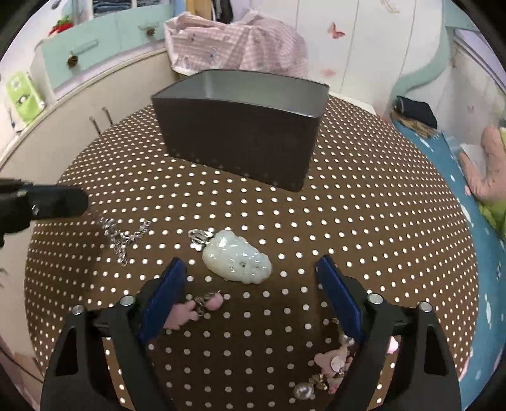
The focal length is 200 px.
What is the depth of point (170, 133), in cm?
16.7
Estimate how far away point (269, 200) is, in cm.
15.8
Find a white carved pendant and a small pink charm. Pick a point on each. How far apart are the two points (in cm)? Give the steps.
White carved pendant: at (227, 254), depth: about 12.1 cm
Small pink charm: at (182, 313), depth: about 10.4 cm
Offset across the image: about 4.5 cm
Depth offset = 12.1 - 10.4 = 1.7 cm
Straight-line distance = sqrt(offset across the image^2 + depth offset^2) = sqrt(4.5^2 + 1.7^2) = 4.8 cm
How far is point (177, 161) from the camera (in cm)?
19.0
